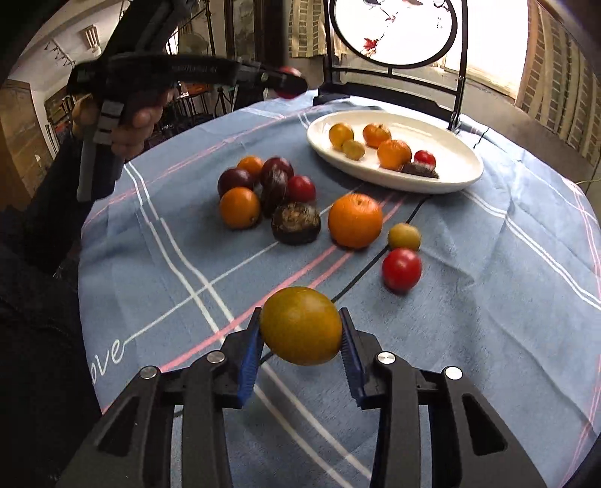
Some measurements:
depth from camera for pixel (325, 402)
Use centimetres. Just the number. 11.3
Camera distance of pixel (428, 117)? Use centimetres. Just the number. 44.6
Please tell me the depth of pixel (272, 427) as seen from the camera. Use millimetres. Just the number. 103
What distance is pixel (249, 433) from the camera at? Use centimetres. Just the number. 10.0
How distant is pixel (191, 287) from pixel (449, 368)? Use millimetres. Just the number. 175
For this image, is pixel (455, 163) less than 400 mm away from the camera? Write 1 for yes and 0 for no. 1
